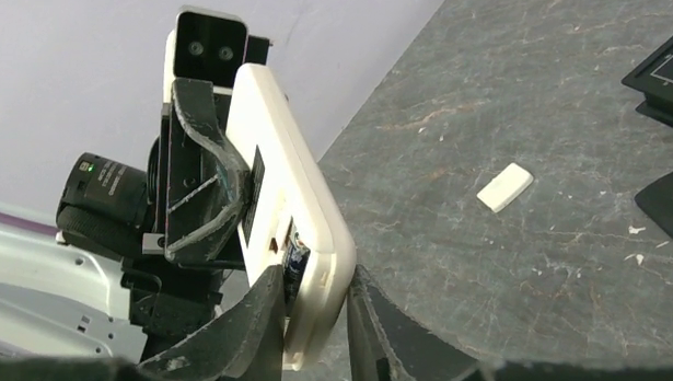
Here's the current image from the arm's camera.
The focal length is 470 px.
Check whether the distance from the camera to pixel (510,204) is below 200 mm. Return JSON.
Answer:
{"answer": false}
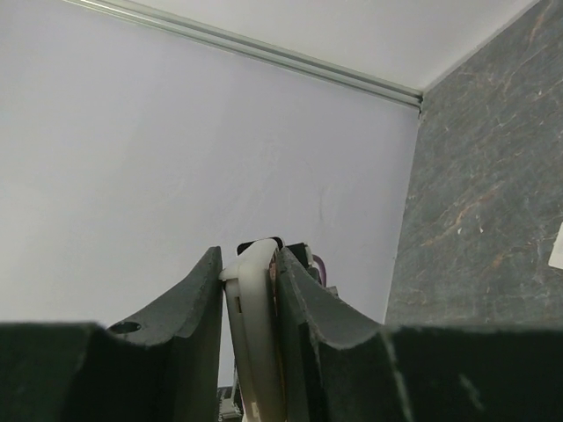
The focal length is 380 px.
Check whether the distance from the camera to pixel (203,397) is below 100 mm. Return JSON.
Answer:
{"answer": true}
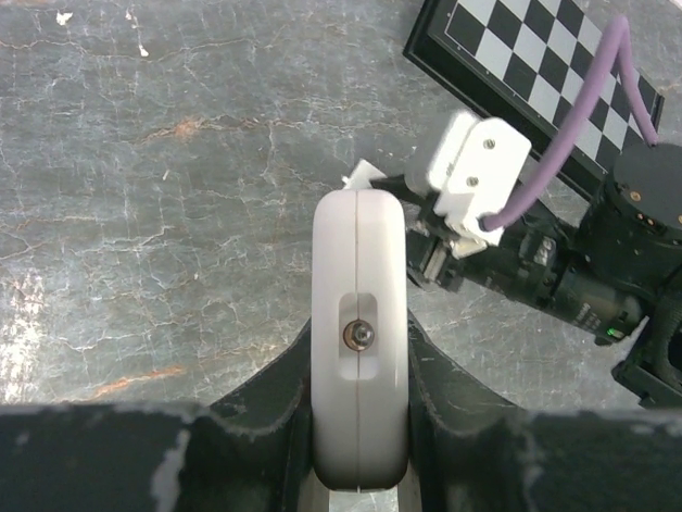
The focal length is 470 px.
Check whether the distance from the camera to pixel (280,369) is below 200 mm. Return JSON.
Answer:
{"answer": true}
